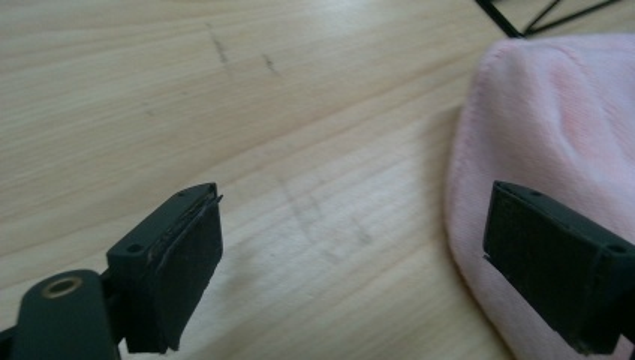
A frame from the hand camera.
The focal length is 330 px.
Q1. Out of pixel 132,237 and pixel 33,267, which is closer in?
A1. pixel 132,237

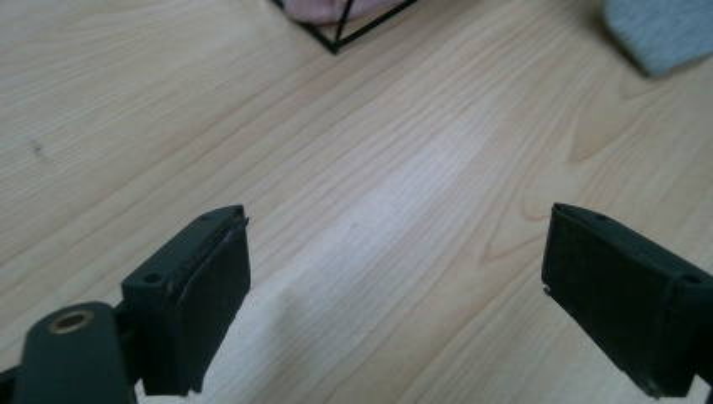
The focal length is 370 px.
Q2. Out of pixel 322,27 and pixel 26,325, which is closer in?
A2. pixel 26,325

